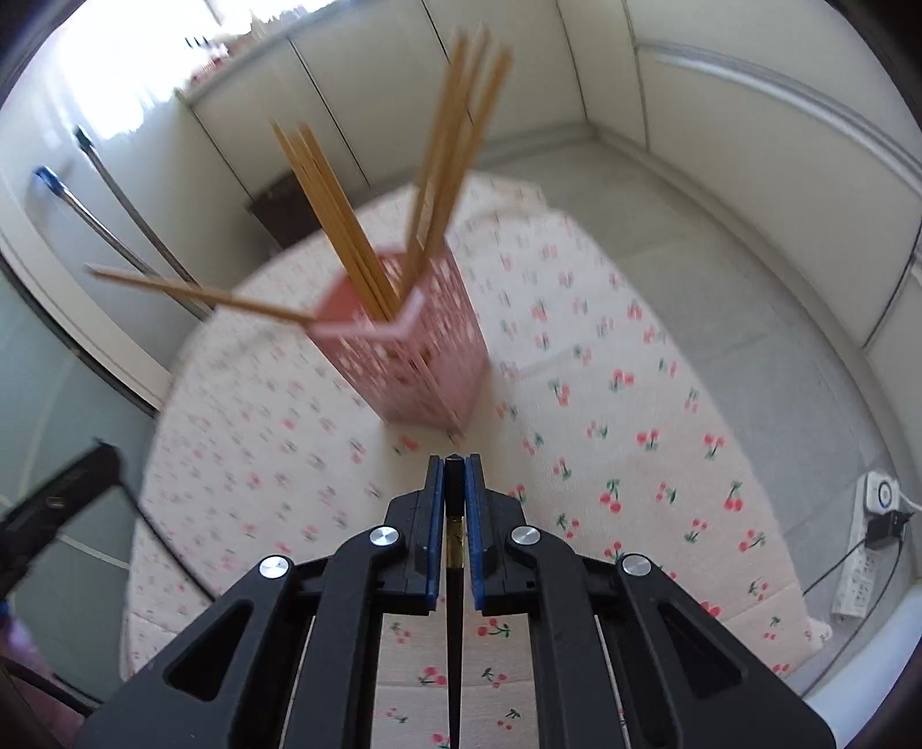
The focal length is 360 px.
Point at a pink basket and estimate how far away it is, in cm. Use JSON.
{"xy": [418, 367], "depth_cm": 18.2}
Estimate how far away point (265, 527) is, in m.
0.243
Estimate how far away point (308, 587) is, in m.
0.066
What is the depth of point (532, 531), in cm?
8.1
